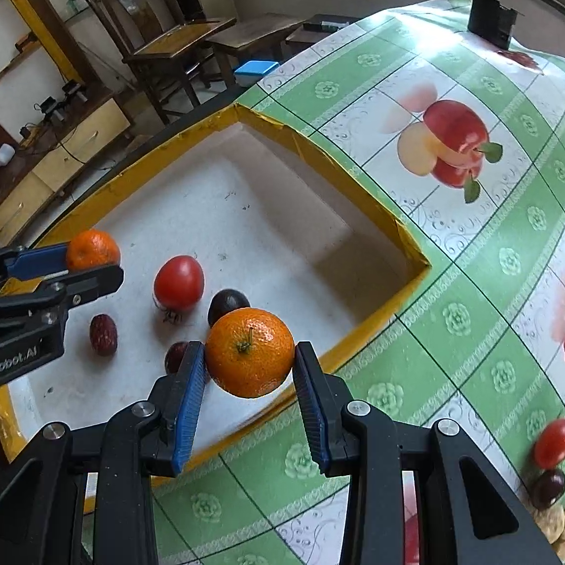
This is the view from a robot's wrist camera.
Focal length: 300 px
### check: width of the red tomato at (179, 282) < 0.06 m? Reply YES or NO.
YES

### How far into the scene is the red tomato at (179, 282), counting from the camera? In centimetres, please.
About 17.8 cm from the camera.

